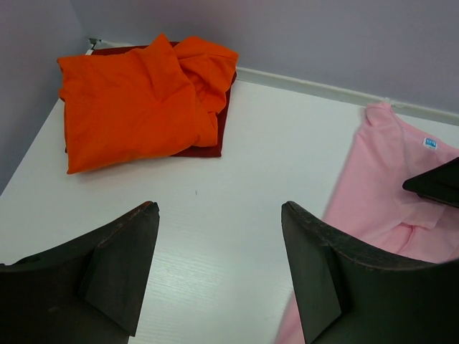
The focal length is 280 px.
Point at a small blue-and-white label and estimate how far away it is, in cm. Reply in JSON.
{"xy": [431, 143], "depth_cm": 50.0}
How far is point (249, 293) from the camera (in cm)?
37.4
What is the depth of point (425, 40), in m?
0.430
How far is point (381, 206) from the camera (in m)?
0.437
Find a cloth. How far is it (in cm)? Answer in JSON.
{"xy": [150, 102], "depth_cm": 44.2}
